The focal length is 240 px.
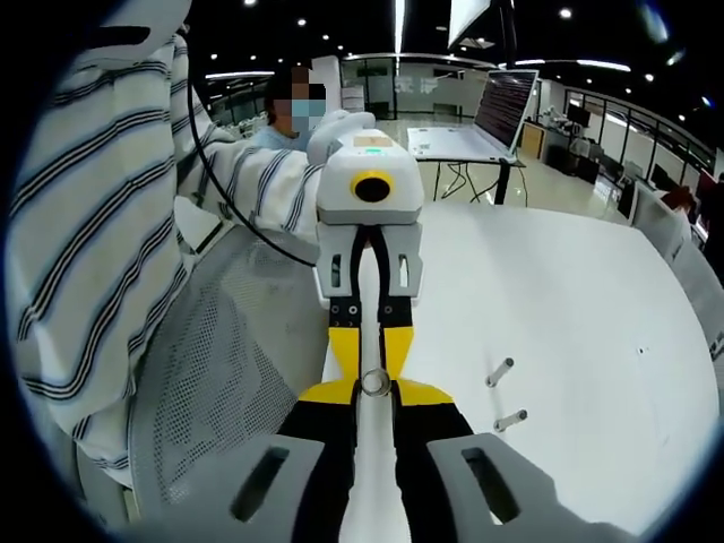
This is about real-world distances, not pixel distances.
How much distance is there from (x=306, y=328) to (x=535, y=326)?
0.35 meters

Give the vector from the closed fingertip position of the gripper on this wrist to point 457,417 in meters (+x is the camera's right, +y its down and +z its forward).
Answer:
(0.027, -0.011, -0.054)

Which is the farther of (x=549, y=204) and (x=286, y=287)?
(x=549, y=204)

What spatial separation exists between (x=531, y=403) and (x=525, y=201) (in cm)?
265.3

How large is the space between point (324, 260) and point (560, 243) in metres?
0.57

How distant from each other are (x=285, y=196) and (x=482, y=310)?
1.037ft

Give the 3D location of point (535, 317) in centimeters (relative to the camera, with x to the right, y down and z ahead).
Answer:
(26.2, 6.5, 31.6)

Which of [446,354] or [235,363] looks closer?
[235,363]

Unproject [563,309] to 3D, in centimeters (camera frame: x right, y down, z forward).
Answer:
(33.6, 5.7, 31.8)

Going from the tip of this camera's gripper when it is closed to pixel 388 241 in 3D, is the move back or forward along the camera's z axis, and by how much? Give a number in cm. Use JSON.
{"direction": "forward", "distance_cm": 5.6}

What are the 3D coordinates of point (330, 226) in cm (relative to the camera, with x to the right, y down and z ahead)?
(-3.1, -3.8, 17.8)

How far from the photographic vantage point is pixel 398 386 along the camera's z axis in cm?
10.4

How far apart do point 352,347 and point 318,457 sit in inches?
4.42

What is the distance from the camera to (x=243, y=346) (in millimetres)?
252

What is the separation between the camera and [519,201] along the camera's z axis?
7.183ft

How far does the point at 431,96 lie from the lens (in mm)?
4225

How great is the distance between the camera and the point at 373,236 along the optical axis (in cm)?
19.0

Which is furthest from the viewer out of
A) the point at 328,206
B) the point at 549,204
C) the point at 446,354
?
the point at 549,204

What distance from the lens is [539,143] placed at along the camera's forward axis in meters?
3.19

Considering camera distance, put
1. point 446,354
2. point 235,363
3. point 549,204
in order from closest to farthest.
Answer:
point 235,363
point 446,354
point 549,204

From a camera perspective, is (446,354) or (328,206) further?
(446,354)

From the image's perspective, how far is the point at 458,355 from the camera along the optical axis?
0.29 meters

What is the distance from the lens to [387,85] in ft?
13.85

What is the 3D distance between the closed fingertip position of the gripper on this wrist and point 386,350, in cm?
3.6

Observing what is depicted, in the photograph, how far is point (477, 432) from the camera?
21.2cm

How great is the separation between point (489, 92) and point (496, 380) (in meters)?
0.79

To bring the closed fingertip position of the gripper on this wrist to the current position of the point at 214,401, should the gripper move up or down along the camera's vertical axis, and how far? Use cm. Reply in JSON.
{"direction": "down", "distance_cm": 6.6}
